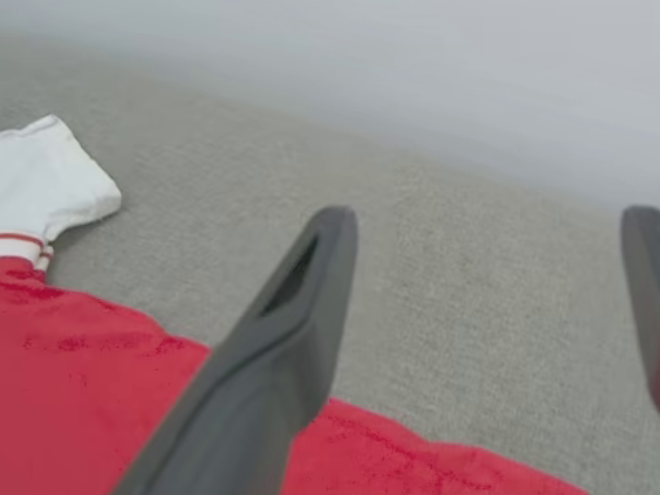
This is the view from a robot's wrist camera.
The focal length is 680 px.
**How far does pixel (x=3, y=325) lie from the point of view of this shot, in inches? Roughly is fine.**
14 inches

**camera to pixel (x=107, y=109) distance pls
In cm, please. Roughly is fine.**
53 centimeters

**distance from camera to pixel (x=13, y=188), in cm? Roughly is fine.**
43 centimeters

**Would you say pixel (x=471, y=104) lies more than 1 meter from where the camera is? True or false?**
False

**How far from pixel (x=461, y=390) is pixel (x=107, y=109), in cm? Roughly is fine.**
35 centimeters

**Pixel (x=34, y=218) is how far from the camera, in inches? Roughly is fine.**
16 inches

